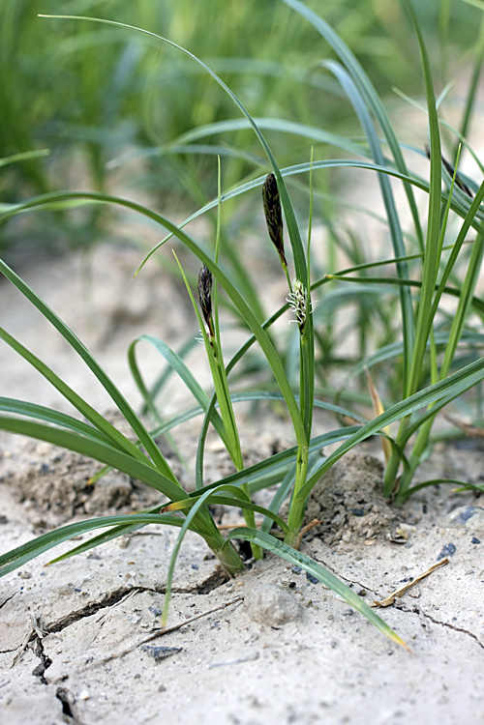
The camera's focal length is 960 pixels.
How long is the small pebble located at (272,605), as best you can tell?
1.4 cm
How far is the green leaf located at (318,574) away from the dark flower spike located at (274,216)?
7.9 cm
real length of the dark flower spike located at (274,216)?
2.0 cm
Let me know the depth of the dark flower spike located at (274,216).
19.9 cm
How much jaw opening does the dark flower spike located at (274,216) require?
0.3 cm
